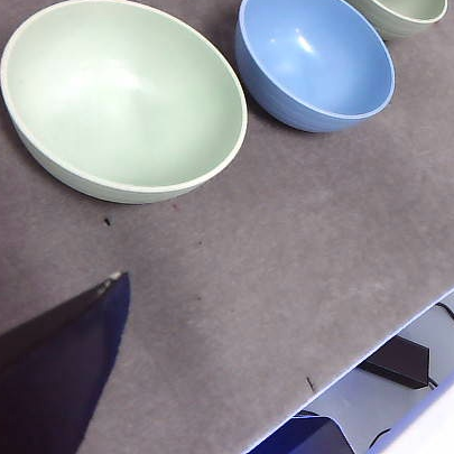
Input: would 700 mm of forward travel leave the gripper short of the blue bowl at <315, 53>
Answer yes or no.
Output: No.
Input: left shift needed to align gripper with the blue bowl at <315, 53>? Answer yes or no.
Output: No.
